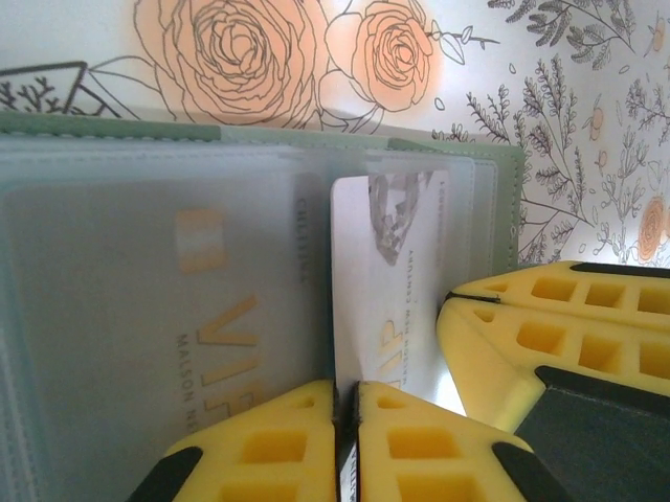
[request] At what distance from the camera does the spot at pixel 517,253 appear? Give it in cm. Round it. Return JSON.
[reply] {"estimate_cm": 15}
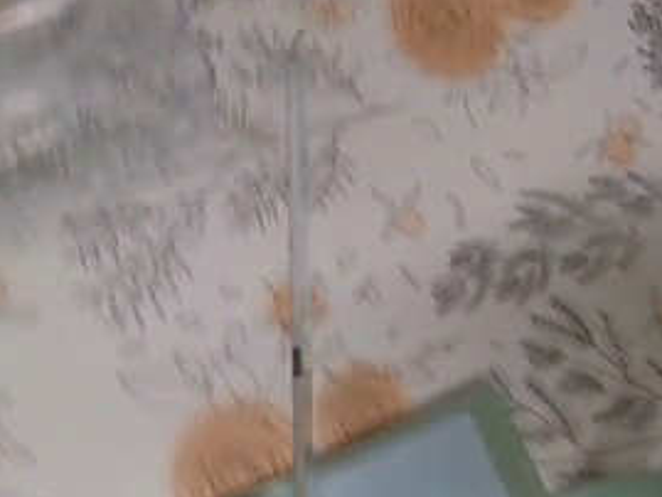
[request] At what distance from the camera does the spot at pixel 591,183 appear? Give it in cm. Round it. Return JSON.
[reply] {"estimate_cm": 34}
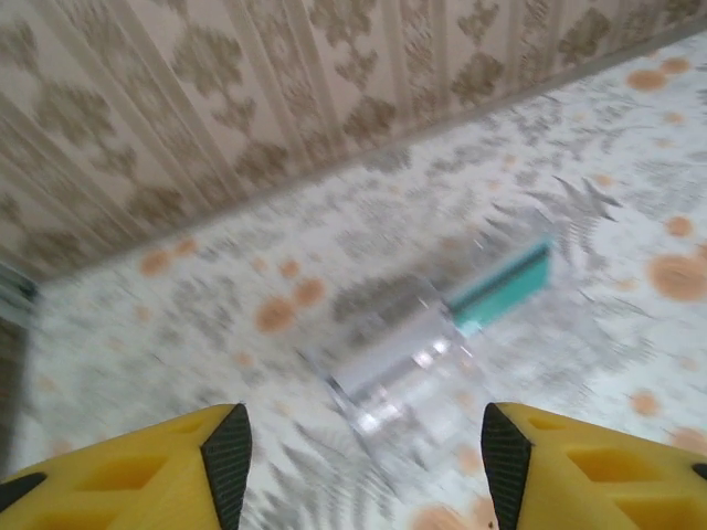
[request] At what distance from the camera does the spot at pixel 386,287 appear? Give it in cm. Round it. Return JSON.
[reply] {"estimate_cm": 42}
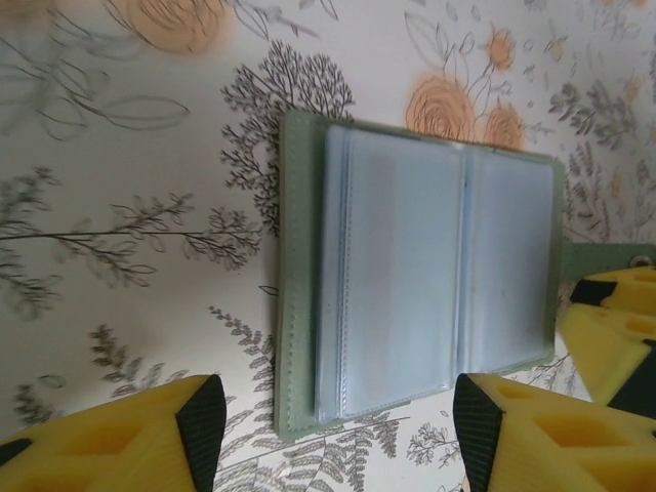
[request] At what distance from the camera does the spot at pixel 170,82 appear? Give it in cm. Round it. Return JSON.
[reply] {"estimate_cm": 11}
